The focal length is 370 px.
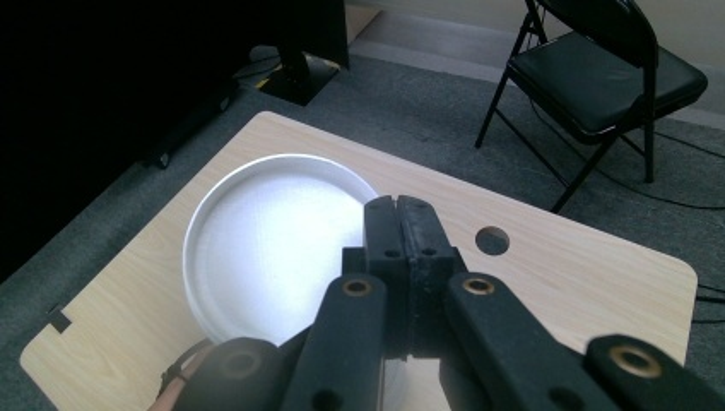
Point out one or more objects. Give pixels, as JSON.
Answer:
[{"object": "top cup", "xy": [274, 249]}]

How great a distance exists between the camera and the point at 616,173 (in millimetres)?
1353

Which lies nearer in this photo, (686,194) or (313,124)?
(686,194)

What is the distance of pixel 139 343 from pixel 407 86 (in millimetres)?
1571

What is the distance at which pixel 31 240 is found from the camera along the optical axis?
4.314 ft

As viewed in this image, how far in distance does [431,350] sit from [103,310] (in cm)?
68.1

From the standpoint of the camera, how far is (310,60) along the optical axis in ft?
6.614

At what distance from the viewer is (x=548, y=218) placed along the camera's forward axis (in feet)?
1.861

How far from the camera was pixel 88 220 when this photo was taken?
5.223 ft

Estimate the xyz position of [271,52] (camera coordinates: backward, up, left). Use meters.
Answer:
(-2.111, 0.868, 0.517)

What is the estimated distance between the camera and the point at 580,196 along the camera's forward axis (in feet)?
4.348

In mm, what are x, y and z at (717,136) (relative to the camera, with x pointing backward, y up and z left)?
(-1385, 257, -1331)

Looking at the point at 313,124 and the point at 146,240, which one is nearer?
the point at 146,240

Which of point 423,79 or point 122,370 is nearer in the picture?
point 122,370

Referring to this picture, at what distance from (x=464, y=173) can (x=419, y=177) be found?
33.90 inches

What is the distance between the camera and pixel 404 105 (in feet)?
5.670

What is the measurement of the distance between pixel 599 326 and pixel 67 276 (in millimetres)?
1755

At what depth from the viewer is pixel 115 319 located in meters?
0.581
